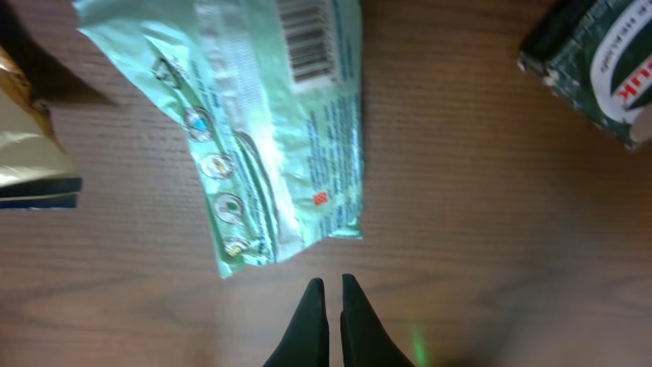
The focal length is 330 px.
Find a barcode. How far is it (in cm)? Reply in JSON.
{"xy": [309, 71], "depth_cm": 10.1}
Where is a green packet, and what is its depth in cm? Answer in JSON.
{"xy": [242, 65], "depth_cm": 9.6}
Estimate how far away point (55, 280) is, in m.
0.193
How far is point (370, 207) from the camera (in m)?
0.176
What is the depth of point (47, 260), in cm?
18.1
